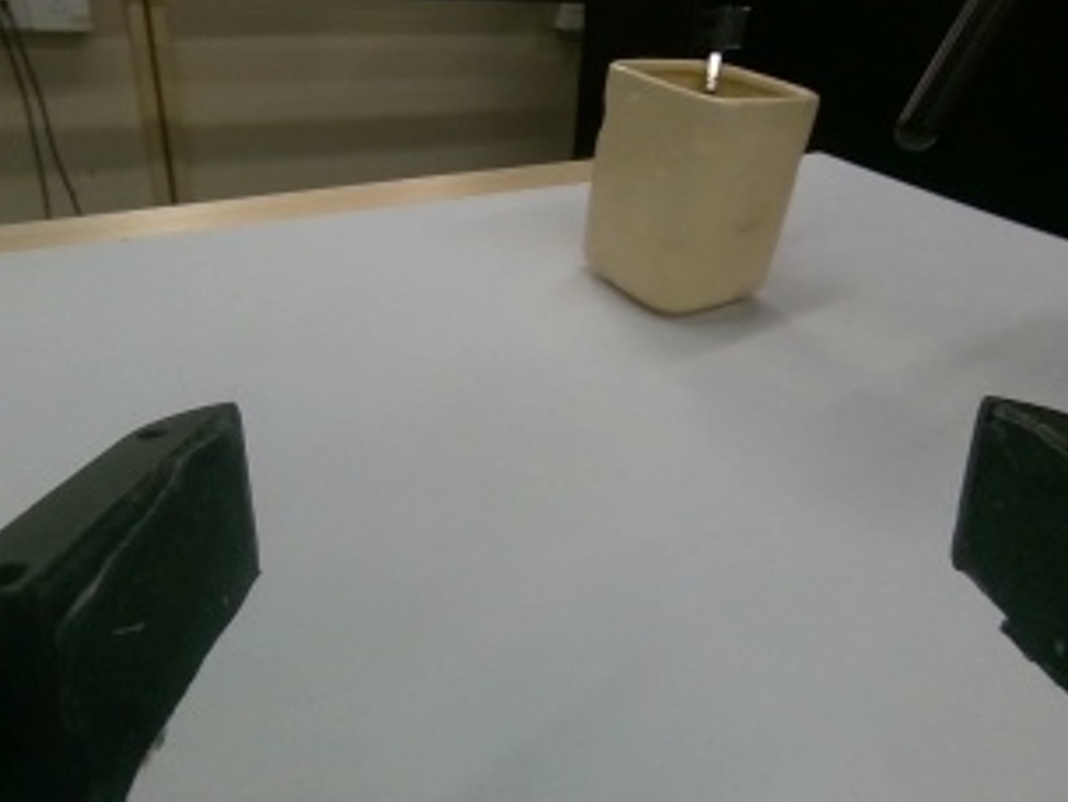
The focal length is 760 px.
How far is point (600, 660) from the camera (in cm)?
20.8
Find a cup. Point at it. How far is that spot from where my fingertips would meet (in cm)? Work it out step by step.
Where the fingertips would meet: at (594, 433), depth ≈ 11.4 cm
Cup: at (698, 180), depth ≈ 34.1 cm
Forward = object depth - fingertip depth = 34.1 - 11.4 = 22.7 cm
Right of the fingertips ≈ 6.6 cm
Down from the fingertips ≈ -9.8 cm
Total distance = sqrt(forward^2 + right^2 + down^2) = sqrt(22.7^2 + 6.6^2 + (-9.8)^2) = 25.6 cm
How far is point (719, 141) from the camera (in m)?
0.332
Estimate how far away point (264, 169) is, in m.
1.534
